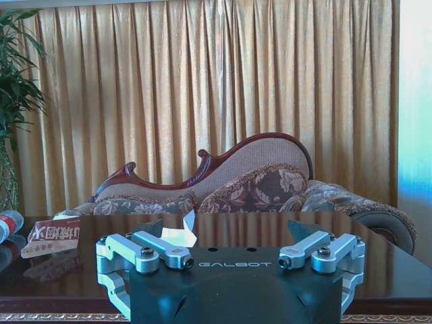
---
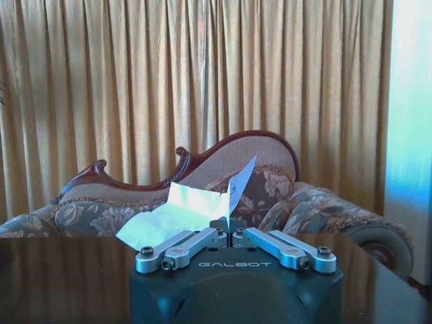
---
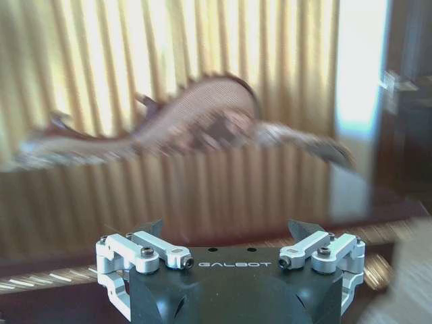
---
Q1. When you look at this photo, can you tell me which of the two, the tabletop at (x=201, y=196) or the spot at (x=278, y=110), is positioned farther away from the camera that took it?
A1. spot at (x=278, y=110)

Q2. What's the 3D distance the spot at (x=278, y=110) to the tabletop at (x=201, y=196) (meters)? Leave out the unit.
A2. 2.25

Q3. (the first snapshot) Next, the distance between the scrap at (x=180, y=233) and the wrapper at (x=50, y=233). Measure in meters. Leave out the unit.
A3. 0.27

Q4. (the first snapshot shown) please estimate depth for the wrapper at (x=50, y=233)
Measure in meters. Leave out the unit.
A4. 0.56

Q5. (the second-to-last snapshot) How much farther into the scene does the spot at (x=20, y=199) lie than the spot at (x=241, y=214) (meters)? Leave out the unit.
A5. 0.81

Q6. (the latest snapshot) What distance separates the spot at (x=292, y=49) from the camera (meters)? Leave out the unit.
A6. 2.39

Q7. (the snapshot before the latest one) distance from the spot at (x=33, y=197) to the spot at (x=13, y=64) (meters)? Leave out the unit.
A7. 1.16

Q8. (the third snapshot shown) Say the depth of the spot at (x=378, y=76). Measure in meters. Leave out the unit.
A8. 1.69

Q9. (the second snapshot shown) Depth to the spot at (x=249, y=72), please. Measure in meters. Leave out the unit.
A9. 2.31

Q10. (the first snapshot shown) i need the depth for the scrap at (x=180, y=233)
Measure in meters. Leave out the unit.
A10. 0.60

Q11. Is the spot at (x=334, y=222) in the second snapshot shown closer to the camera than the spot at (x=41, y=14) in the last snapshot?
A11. yes

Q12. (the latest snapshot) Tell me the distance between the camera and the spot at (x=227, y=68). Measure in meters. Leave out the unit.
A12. 2.37

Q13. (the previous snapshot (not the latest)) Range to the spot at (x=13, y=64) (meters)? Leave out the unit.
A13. 2.22

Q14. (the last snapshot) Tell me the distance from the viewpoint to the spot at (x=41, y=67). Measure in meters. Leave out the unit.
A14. 2.13

